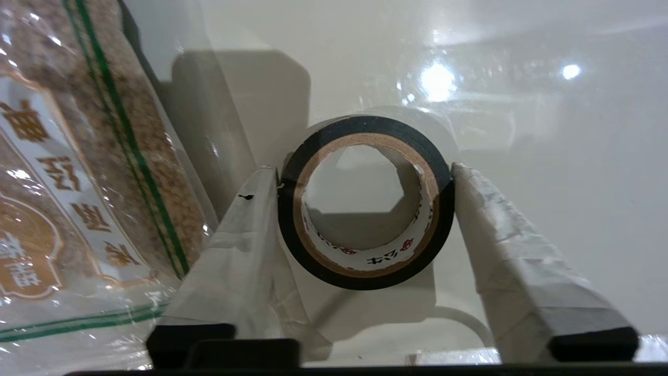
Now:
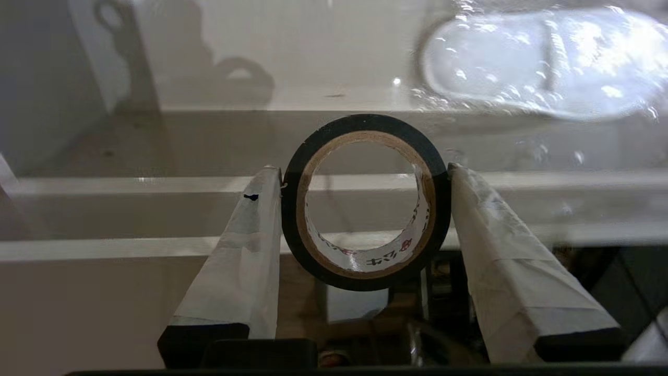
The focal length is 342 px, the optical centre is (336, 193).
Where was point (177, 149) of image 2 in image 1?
out of view
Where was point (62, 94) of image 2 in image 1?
out of view
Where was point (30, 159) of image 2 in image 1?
out of view
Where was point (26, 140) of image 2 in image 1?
out of view
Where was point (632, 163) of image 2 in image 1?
out of view
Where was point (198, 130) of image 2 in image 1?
out of view
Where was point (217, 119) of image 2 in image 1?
out of view
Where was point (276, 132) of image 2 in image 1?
out of view
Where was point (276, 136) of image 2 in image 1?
out of view
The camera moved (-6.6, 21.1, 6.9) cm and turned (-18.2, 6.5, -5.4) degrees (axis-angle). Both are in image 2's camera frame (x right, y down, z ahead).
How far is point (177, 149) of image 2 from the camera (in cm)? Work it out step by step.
In image 1: out of view, so can't triangulate
Depth ≈ 33.1 cm
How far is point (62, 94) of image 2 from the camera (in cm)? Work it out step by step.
In image 1: out of view, so can't triangulate
Depth ≈ 33.0 cm
